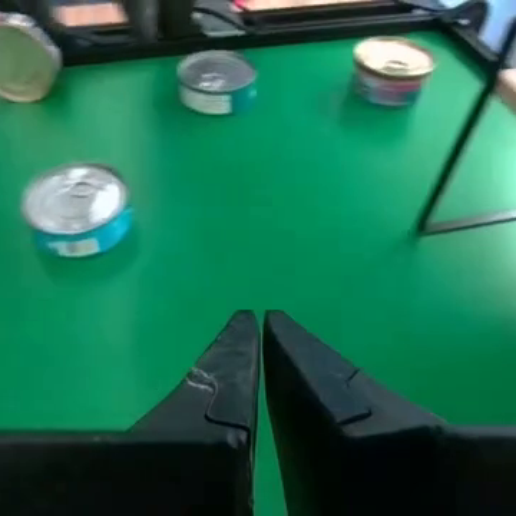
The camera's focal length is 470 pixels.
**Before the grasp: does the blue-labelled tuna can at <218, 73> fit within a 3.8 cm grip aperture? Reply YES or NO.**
NO.

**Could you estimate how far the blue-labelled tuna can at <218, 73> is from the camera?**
50.6 cm.

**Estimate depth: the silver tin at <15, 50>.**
48.1 cm.

